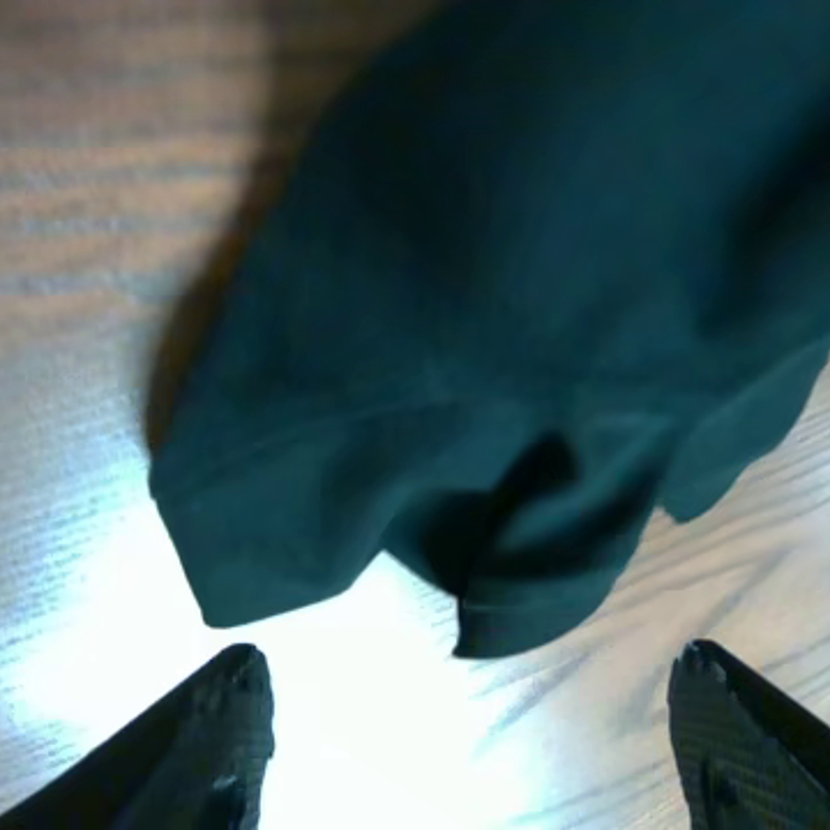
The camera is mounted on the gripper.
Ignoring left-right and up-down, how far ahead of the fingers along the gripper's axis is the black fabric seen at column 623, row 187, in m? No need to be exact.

0.17 m

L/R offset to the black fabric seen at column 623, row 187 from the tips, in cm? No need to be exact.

right: 5 cm

